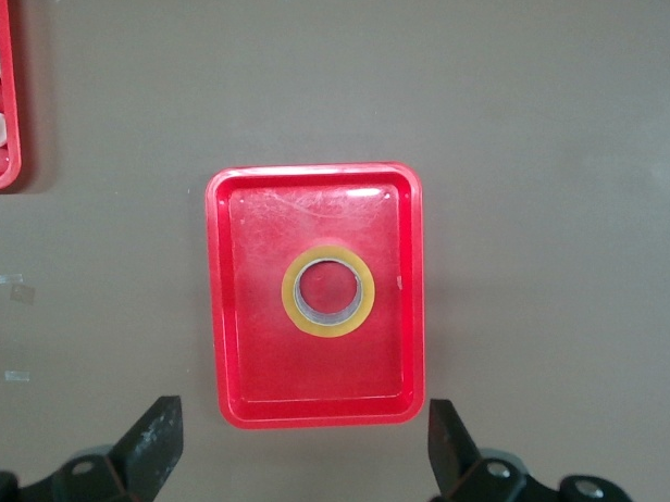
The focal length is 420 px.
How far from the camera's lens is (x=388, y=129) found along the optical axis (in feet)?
1.766

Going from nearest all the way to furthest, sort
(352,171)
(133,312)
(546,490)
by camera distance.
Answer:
(546,490) → (352,171) → (133,312)

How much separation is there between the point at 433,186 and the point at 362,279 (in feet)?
0.512

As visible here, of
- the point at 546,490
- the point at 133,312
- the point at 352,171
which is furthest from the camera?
the point at 133,312

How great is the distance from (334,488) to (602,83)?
64.7 centimetres

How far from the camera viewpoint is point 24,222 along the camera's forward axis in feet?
1.783

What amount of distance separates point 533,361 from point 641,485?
9.53 inches

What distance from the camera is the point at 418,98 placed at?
53.5 centimetres

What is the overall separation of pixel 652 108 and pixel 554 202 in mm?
173

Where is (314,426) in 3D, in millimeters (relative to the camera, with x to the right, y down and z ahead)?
(-26, 227, 539)

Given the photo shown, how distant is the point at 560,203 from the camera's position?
21.57 inches

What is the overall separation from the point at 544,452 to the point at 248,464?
1.348 feet

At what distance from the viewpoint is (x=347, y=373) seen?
563 mm

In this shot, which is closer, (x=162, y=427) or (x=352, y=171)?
(x=162, y=427)

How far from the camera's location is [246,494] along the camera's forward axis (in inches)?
22.72

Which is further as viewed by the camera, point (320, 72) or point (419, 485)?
point (419, 485)

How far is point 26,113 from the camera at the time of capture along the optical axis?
0.532 meters

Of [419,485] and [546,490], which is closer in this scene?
[546,490]

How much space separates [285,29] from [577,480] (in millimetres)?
556

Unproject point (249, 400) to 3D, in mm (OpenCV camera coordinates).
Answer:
(-115, 202, 564)

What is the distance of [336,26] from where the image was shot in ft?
1.731

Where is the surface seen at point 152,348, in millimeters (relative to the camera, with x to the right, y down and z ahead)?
(-243, 130, 559)

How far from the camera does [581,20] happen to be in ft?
1.737
